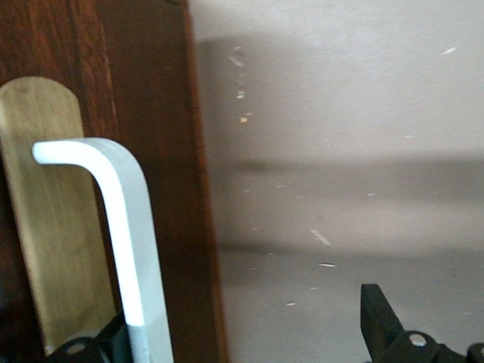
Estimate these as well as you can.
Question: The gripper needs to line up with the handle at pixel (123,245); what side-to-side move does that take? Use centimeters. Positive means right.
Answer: -3.9

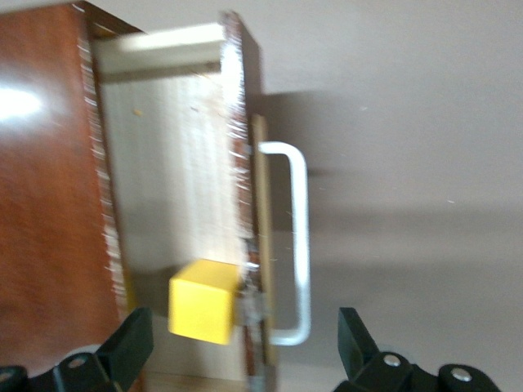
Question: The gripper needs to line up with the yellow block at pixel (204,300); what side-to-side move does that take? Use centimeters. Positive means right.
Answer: -3.6

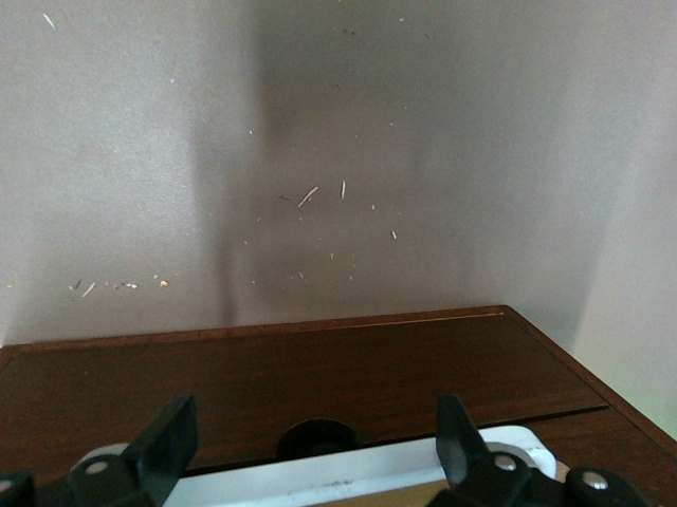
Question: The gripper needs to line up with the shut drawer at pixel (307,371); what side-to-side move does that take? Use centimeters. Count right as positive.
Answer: -1.0

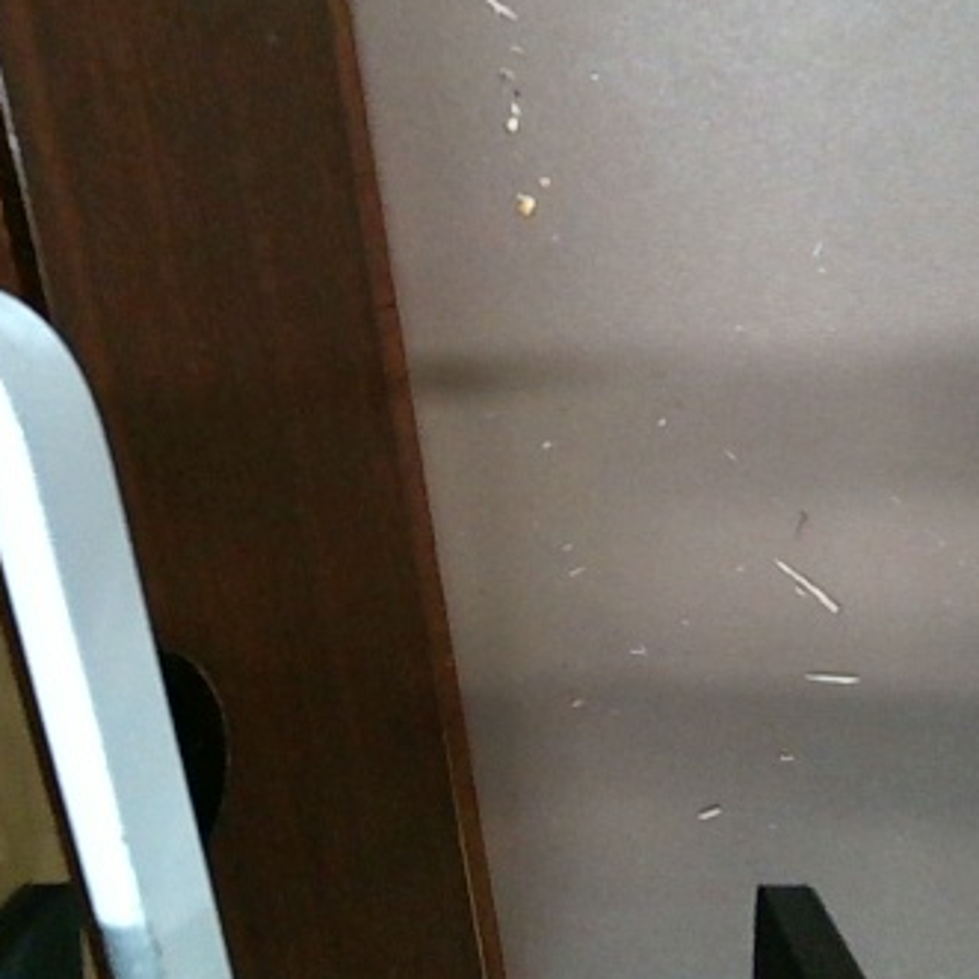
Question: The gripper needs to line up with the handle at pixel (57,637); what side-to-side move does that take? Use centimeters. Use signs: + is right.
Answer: -3.5

